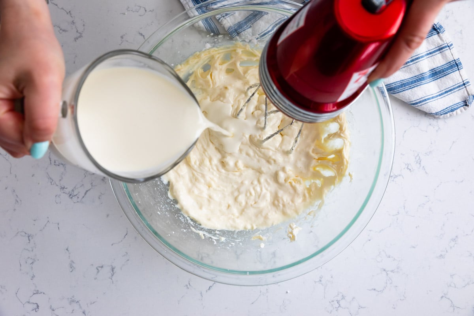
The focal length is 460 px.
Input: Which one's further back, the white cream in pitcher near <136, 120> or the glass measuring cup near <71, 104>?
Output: The white cream in pitcher is more distant.
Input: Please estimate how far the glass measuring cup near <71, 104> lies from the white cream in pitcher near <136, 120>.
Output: Around 0.063 metres, point to point.
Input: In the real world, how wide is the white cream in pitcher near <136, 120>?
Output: Somewhere near 0.091 metres.
